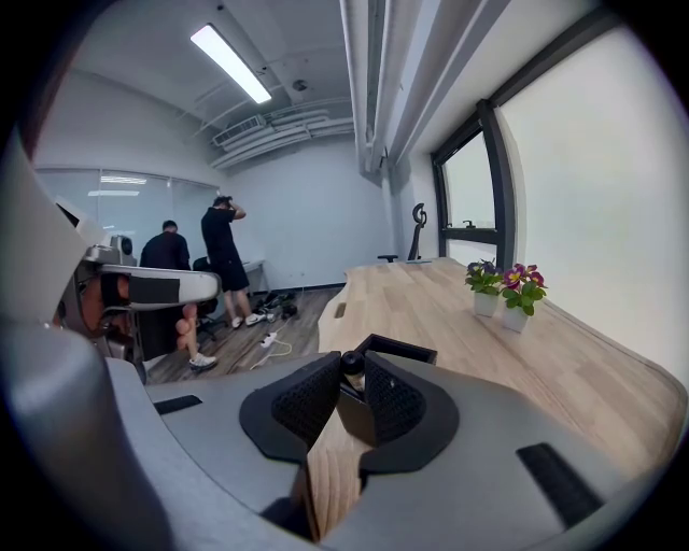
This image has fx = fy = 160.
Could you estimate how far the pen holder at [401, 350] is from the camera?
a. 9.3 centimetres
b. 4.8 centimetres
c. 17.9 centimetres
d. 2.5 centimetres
c
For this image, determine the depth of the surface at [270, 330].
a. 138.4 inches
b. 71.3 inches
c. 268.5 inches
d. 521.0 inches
b
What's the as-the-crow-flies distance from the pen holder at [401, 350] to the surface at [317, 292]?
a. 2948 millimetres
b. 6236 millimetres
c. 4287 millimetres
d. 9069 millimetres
a
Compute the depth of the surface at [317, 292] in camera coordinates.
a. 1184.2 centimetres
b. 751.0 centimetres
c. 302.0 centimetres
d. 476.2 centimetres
c
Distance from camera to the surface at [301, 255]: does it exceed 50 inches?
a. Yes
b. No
a
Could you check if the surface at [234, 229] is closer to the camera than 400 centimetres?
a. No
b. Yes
b
